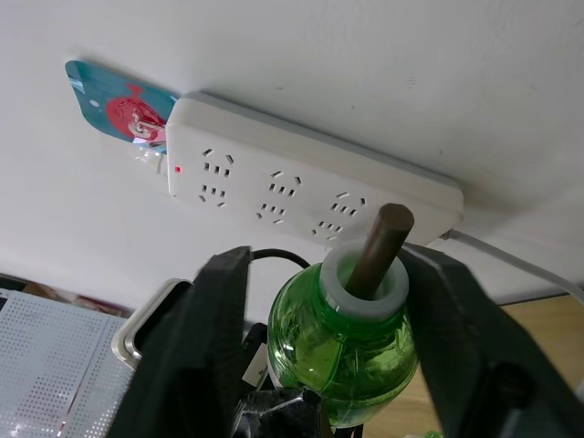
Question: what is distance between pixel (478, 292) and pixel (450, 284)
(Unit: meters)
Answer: 0.005

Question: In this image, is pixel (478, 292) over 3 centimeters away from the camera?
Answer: Yes.

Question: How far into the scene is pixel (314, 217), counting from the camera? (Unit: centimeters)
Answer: 23.3

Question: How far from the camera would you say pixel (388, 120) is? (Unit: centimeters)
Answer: 18.4

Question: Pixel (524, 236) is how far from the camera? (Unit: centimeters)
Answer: 23.7

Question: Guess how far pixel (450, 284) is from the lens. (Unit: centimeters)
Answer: 7.1

